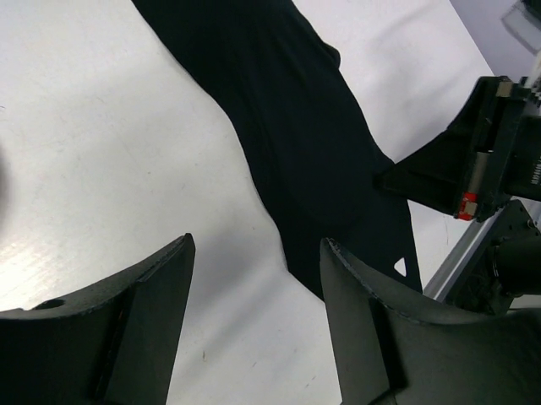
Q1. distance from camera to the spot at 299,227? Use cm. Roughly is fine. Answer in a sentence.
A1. From where the picture was taken, the spot at 299,227 is about 28 centimeters away.

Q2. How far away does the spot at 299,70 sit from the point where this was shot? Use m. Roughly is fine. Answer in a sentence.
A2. The spot at 299,70 lies at roughly 0.32 meters from the camera.

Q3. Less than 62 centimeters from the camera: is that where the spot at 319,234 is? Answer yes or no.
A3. Yes.

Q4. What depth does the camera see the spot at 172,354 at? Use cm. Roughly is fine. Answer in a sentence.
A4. The estimated depth of the spot at 172,354 from the camera is 12 centimeters.

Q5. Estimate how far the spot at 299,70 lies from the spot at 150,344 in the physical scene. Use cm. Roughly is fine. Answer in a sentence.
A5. From the spot at 150,344 to the spot at 299,70 it is 29 centimeters.

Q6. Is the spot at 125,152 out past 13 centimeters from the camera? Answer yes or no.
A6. Yes.

